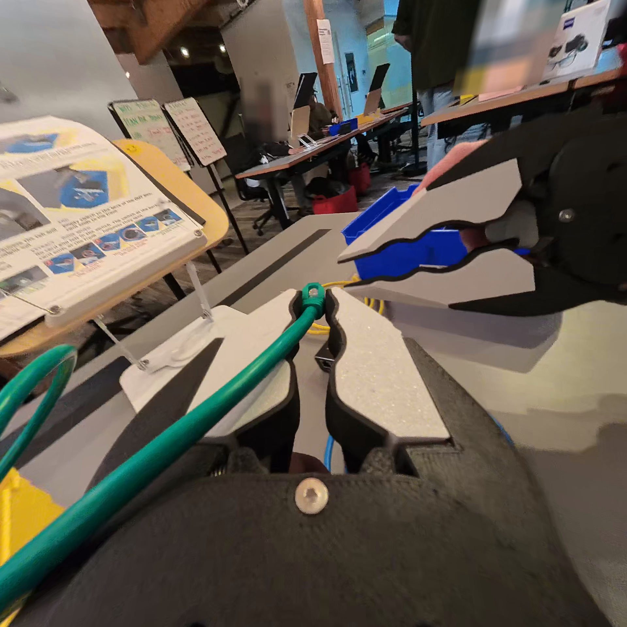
the point at column 358, row 117 z-depth: 126.9 inches
the stand at column 84, row 217 distance from viewpoint: 14.0 inches
farther from lens, the point at column 168, row 392 or the point at column 611, row 602: the point at column 611, row 602
depth at the point at column 611, row 443: 8.1 inches
the point at column 357, row 462 depth: 9.6 inches
the stand at column 84, row 217 ↔ the point at column 168, row 392 distance: 16.5 inches
point-to-point distance the point at column 8, row 326–the point at column 611, row 602: 20.8 inches
